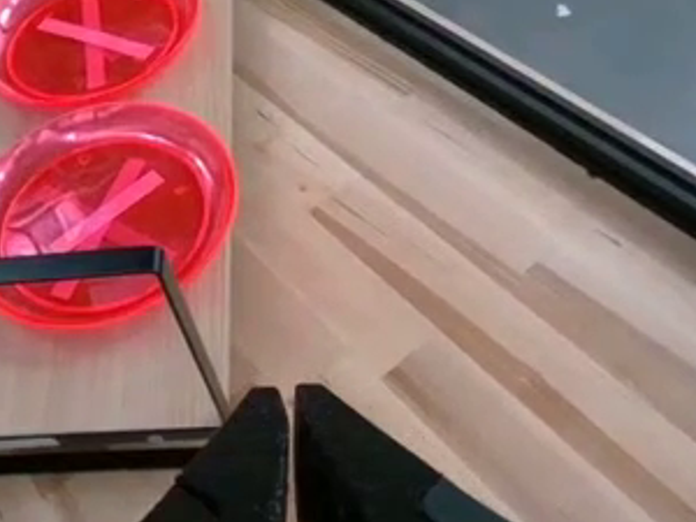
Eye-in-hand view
Point <258, 435> and point <574, 66>: distance? Report lengths in mm.

Approximately 1871 mm

Determine whether point <597, 460> is located at a distance greater than 300 mm from the camera. Return a boolean.

True

Which is nearest the camera out of point <569, 5> and point <251, 281>?

Point <251, 281>

Point <258, 435> is how far from the camera? Report lengths in mm.

Approximately 85 mm

